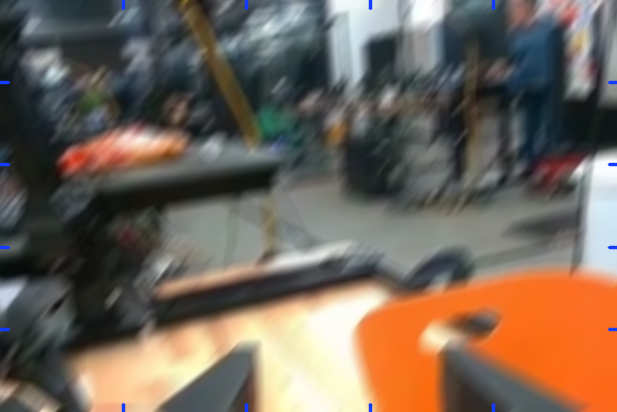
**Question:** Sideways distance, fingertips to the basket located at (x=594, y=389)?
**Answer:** Right 19.5 centimeters

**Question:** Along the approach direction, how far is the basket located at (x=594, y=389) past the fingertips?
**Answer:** 25.5 centimeters

